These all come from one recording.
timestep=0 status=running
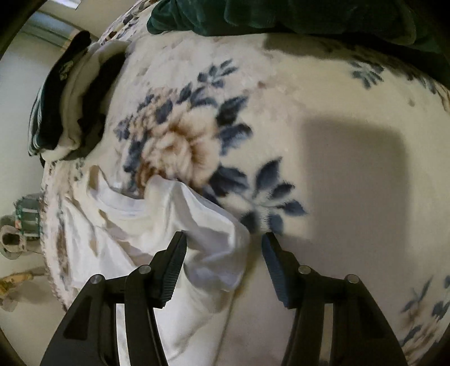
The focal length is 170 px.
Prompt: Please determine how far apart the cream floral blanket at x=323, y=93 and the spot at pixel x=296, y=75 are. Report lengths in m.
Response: 0.032 m.

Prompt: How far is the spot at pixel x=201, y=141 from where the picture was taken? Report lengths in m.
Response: 0.163 m.

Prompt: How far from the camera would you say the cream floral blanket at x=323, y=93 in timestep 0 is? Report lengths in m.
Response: 0.119 m.

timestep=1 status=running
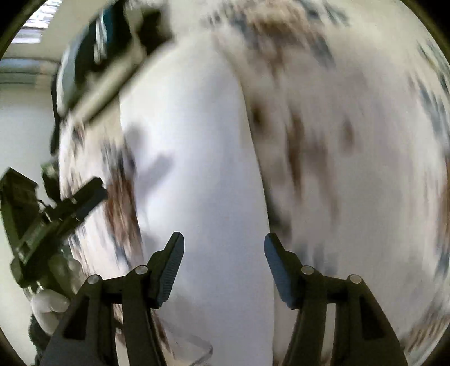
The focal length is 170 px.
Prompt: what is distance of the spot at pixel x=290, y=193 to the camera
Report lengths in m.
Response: 0.172 m.

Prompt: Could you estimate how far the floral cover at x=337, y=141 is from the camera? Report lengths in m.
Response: 0.145 m.

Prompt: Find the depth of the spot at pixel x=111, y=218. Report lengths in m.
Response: 0.313 m.

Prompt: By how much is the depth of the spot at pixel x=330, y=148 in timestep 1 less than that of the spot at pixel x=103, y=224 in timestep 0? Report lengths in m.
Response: 0.050 m.

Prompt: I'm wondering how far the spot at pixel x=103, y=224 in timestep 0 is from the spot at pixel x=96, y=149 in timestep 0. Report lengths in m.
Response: 0.160 m.

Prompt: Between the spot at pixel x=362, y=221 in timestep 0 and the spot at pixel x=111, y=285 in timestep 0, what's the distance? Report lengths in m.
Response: 0.170 m.

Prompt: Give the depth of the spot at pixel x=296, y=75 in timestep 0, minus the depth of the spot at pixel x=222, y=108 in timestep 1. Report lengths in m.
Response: -0.069 m.

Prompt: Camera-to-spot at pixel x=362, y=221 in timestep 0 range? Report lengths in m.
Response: 0.102 m.

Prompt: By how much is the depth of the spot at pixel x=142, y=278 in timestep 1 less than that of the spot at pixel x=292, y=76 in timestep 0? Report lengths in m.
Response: 0.061 m.

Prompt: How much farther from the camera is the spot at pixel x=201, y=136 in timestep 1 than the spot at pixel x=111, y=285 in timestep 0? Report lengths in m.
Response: 0.152 m.

